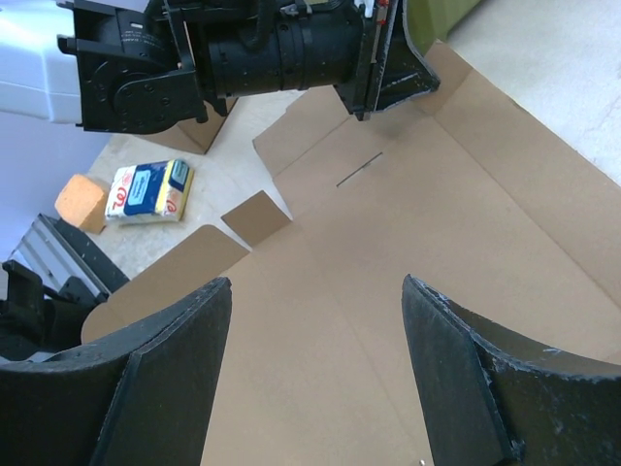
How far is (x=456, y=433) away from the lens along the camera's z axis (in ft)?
0.297

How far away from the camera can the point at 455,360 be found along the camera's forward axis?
0.090 metres

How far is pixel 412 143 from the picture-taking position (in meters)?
0.393

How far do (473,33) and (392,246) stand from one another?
25.3cm

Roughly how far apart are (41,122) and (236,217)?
1.454 feet

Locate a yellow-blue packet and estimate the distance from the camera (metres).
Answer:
[146, 189], 0.508 metres

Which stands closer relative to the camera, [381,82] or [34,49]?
[34,49]

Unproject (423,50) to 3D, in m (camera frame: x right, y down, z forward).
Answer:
(0.114, -0.204, 0.411)

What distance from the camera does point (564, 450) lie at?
0.184ft

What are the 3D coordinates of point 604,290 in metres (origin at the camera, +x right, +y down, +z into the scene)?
(0.211, 0.038, 0.278)

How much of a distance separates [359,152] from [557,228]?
8.07 inches

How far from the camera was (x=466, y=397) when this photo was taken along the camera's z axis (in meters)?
0.085

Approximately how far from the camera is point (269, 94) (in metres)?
0.519

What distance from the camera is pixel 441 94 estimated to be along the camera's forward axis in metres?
0.397

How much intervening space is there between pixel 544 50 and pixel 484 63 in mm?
54

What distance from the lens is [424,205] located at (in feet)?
1.192

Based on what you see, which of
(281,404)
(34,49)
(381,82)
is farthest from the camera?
(281,404)
